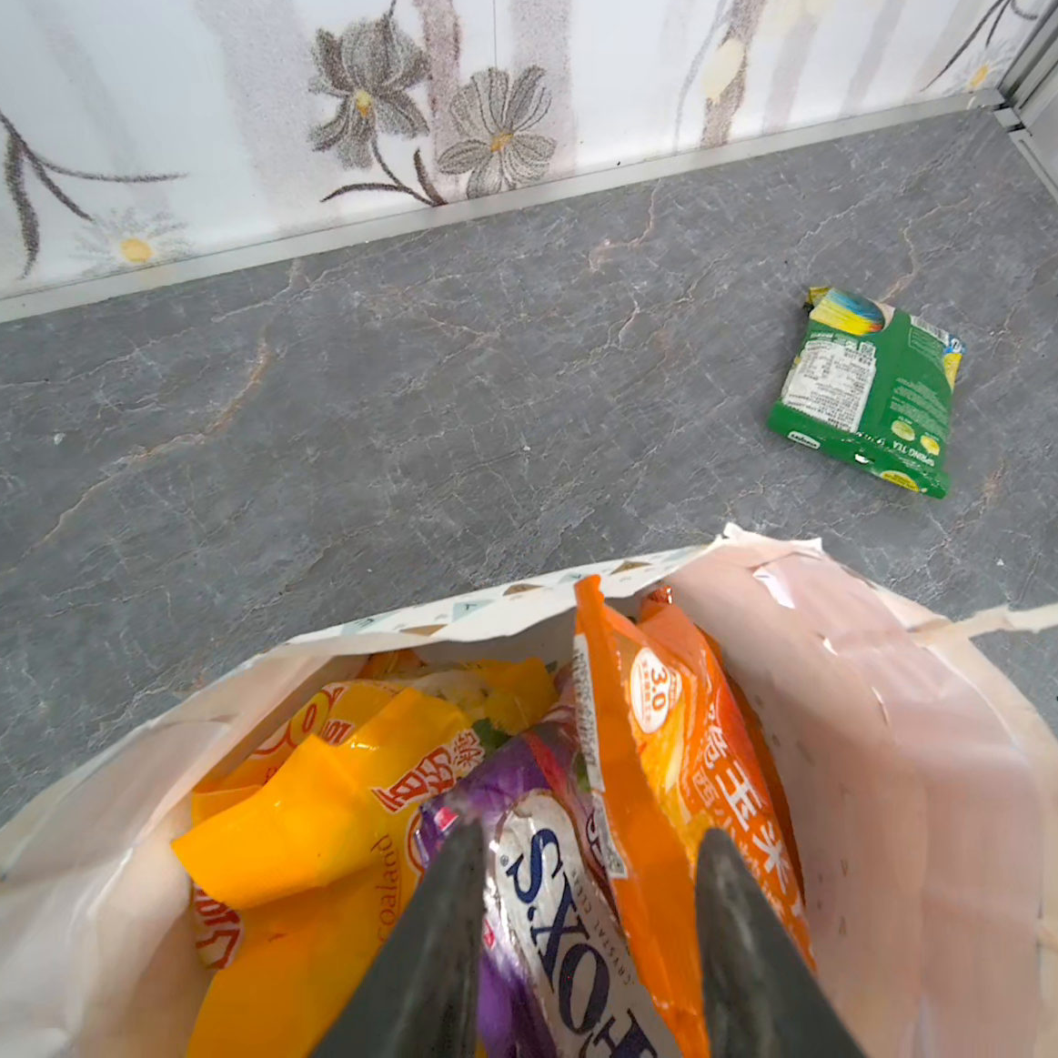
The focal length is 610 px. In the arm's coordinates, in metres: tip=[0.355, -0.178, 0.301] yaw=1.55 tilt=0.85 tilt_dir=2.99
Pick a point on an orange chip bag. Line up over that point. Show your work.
Orange chip bag: pixel (627, 696)
Where the gripper would land: (541, 818)
Offset right in the image ≈ 0.010 m
Offset up in the image ≈ 0.024 m
Image right, in the arm's axes = (cos(yaw), sin(yaw)) = (cos(1.55), sin(1.55)) = (0.021, 1.000)
Image up, in the arm's axes = (-sin(yaw), cos(yaw)) = (-1.000, 0.021)
Move = offset right × image right + offset up × image up = 0.010 × (0.021, 1.000) + 0.024 × (-1.000, 0.021) = (-0.024, 0.011) m
Goal = tip + move = (0.355, -0.178) + (-0.024, 0.011) = (0.331, -0.167) m
Length of the move = √((-0.024)² + 0.011²) = 0.026 m
Lined up to begin with (within 0.02 m)? 0.026 ≥ 0.02, so no
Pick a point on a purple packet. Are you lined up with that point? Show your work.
Purple packet: pixel (566, 1002)
Where the gripper would land: (541, 818)
Offset right in the image ≈ 0.007 m
Offset up in the image ≈ -0.039 m
Image right, in the arm's axes = (cos(yaw), sin(yaw)) = (cos(1.55), sin(1.55)) = (0.021, 1.000)
Image up, in the arm's axes = (-sin(yaw), cos(yaw)) = (-1.000, 0.021)
Move = offset right × image right + offset up × image up = 0.007 × (0.021, 1.000) + (-0.039) × (-1.000, 0.021) = (0.039, 0.006) m
Goal = tip + move = (0.355, -0.178) + (0.039, 0.006) = (0.394, -0.172) m
Length of the move = √(0.039² + 0.006²) = 0.039 m
Lined up (within 0.02 m)? 0.039 ≥ 0.02, so no
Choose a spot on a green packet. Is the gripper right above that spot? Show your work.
Green packet: pixel (863, 404)
Where the gripper would land: (541, 818)
Offset right in the image ≈ 0.248 m
Offset up in the image ≈ 0.244 m
Image right, in the arm's axes = (cos(yaw), sin(yaw)) = (cos(1.55), sin(1.55)) = (0.021, 1.000)
Image up, in the arm's axes = (-sin(yaw), cos(yaw)) = (-1.000, 0.021)
Move = offset right × image right + offset up × image up = 0.248 × (0.021, 1.000) + 0.244 × (-1.000, 0.021) = (-0.239, 0.253) m
Goal = tip + move = (0.355, -0.178) + (-0.239, 0.253) = (0.116, 0.075) m
Length of the move = √((-0.239)² + 0.253²) = 0.348 m
Lined up (within 0.02 m)? 0.348 ≥ 0.02, so no
